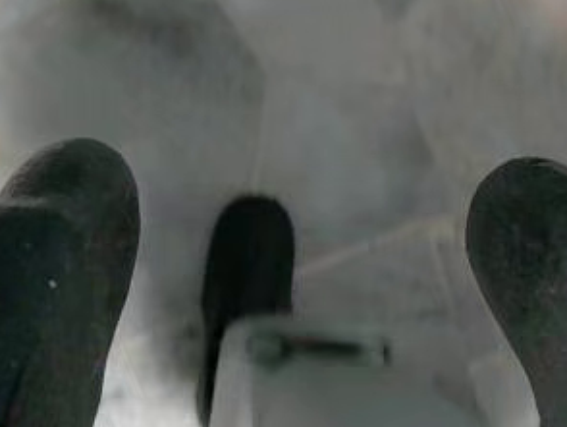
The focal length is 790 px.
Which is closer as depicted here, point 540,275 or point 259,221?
point 540,275

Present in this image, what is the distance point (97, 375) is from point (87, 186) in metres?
0.020

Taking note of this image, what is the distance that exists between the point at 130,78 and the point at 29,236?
59.5 centimetres

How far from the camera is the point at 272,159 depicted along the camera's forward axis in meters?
0.661

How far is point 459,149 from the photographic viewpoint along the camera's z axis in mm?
677

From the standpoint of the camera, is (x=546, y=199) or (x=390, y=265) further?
(x=390, y=265)

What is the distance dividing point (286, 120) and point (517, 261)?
57.5 cm

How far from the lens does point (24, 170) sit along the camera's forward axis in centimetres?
9.2

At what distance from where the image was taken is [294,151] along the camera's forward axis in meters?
0.663

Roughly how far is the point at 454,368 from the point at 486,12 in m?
0.302

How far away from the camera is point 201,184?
2.149ft

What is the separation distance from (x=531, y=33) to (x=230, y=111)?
0.271 meters

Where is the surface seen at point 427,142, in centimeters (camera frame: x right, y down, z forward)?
(12.2, -6.2, 67.4)

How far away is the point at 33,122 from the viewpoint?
2.101 ft

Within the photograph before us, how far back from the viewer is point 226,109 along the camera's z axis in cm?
65.7

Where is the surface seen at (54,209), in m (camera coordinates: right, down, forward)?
(-0.023, -0.001, 0.079)

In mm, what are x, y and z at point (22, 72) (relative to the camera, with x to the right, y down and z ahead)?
(-216, -117, 639)

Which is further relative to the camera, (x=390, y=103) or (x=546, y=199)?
(x=390, y=103)

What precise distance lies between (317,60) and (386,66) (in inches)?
2.36

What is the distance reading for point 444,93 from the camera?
67.6 centimetres

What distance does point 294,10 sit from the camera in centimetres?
66.2
